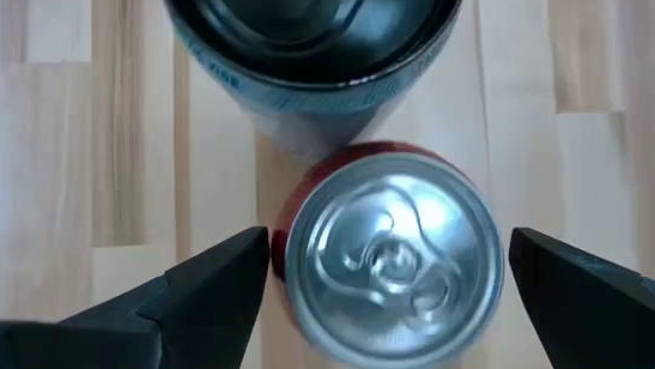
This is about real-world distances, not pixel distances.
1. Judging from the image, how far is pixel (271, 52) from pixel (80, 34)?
about 20.2 cm
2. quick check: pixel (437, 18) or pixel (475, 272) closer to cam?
pixel (437, 18)
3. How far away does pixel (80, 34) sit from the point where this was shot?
about 22.0 cm
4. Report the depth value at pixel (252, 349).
about 21.4 cm
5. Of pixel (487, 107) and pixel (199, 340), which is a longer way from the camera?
pixel (487, 107)
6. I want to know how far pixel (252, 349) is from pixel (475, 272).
about 15.9 cm
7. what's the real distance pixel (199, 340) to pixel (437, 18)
about 7.3 cm
